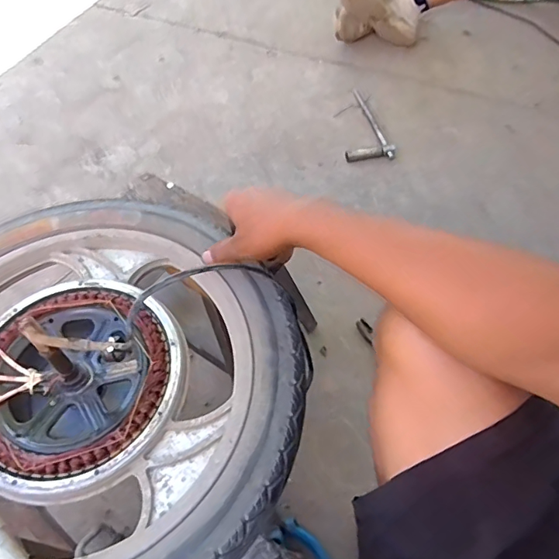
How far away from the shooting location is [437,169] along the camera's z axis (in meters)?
1.028

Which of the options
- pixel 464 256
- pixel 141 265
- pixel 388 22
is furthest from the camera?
pixel 388 22

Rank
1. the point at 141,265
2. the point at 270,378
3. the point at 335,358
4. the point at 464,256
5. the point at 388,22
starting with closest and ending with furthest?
the point at 464,256 < the point at 270,378 < the point at 141,265 < the point at 335,358 < the point at 388,22

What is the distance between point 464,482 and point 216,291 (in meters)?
0.302

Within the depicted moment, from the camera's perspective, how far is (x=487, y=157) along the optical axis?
3.321 feet

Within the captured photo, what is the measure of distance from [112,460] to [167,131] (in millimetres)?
861

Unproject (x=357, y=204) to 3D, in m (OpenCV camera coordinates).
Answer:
(0.165, -0.159, 1.019)

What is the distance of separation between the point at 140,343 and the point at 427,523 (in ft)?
1.013

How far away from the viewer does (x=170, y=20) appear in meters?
1.324

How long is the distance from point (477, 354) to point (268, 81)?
1.014m

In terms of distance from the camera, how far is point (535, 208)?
3.238 feet

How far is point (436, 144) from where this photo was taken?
104.4cm

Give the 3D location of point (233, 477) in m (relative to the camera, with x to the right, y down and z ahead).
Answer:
(-0.039, 0.169, 0.408)

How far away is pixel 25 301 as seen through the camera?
0.522 metres

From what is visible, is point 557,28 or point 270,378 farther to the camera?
point 557,28

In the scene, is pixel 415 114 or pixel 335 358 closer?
pixel 335 358

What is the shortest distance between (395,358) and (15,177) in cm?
96.3

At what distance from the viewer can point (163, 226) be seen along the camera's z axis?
56.6 cm

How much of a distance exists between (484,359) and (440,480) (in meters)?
0.102

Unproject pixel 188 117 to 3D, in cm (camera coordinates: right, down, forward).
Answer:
(-22.0, -38.8, 113.7)

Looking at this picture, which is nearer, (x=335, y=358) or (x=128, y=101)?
(x=335, y=358)

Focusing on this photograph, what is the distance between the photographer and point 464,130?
1.035m

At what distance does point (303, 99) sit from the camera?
1103mm
